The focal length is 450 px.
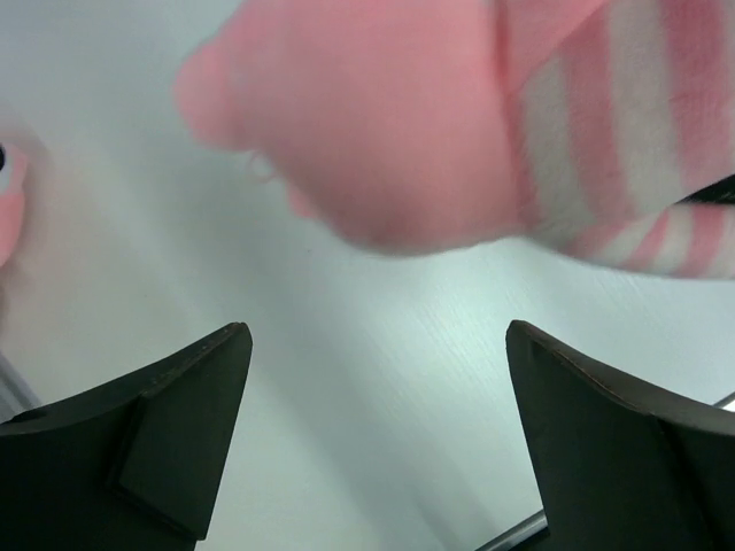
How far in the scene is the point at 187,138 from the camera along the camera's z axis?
0.354 metres

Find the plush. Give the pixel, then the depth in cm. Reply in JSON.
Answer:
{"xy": [391, 126], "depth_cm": 10.6}

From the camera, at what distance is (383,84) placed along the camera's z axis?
0.338 feet

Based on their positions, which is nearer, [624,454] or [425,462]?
[624,454]

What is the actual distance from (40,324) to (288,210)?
0.232 metres

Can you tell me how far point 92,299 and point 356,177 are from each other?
346 millimetres

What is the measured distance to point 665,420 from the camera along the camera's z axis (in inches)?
2.71

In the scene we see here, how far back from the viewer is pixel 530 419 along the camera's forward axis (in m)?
0.126

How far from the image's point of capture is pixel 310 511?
1.281ft

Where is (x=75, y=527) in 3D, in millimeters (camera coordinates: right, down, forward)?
(-46, 39, 69)

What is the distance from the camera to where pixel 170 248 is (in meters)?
0.365

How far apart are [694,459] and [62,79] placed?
0.448m

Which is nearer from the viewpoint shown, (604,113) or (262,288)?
(604,113)

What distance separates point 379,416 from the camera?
1.246 feet

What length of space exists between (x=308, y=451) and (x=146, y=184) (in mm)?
259

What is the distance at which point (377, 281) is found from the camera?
14.43 inches

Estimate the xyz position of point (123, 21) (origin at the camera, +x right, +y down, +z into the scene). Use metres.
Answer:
(-0.194, -0.198, 0.345)

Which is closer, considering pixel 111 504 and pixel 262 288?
pixel 111 504
